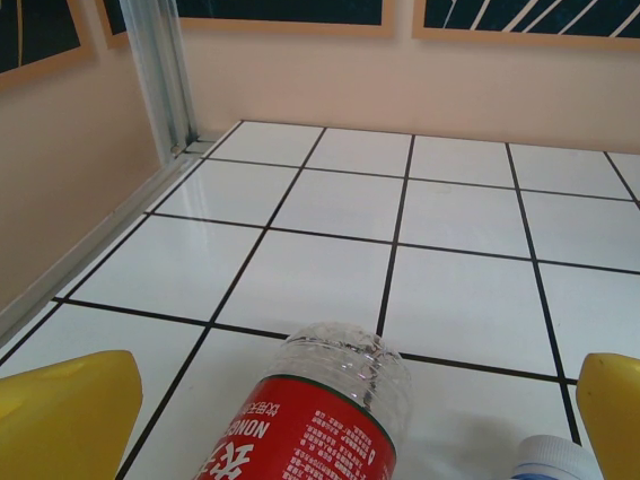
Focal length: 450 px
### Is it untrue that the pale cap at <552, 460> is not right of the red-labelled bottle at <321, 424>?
yes

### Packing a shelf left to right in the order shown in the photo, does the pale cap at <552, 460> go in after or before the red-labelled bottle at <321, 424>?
after

